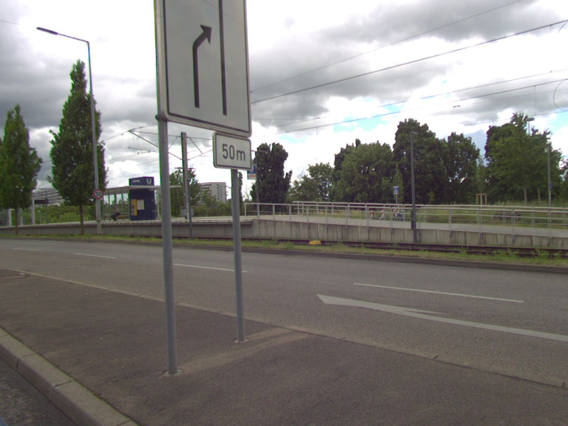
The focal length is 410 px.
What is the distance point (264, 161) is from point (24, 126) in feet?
97.2

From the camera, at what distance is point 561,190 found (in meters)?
34.2

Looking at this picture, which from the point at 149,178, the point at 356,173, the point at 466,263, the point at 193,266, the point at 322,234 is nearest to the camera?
the point at 466,263

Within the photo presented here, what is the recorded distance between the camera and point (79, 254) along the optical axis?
16131 mm

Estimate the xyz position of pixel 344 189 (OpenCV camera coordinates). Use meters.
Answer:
(6.73, -2.52, 45.21)

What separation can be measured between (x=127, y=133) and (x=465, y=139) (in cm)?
3616

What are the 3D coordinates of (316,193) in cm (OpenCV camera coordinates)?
(349, -202, 4367)

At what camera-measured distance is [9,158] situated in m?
33.2

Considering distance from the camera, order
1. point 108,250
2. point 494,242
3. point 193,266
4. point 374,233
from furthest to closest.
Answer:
point 374,233, point 108,250, point 494,242, point 193,266

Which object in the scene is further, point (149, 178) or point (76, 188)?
point (149, 178)

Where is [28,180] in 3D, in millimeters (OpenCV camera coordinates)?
(-20092, -2490, 33947)

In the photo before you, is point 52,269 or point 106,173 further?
point 106,173

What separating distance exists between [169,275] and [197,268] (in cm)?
97

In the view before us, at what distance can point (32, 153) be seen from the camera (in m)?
34.4

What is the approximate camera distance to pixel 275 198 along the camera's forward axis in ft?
190

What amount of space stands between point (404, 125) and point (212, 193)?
79.4 feet

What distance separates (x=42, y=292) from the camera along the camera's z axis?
24.7 ft

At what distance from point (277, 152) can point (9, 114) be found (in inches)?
1242

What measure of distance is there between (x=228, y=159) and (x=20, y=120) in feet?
121

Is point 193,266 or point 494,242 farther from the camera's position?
point 494,242

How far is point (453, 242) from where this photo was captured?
54.6ft

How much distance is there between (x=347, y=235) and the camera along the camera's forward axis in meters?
20.1

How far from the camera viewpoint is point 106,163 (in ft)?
90.5
